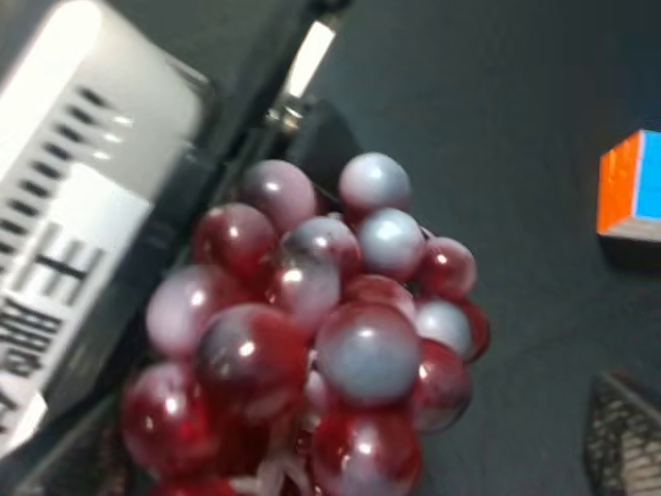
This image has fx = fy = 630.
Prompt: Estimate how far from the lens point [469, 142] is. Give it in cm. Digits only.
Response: 45.2

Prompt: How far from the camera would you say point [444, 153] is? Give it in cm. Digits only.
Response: 45.1

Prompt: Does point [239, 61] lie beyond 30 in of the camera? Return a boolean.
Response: false

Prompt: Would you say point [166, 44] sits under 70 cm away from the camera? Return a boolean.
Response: true

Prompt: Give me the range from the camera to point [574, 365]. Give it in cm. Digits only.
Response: 43.5

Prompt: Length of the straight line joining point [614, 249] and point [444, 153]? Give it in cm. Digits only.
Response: 13.6

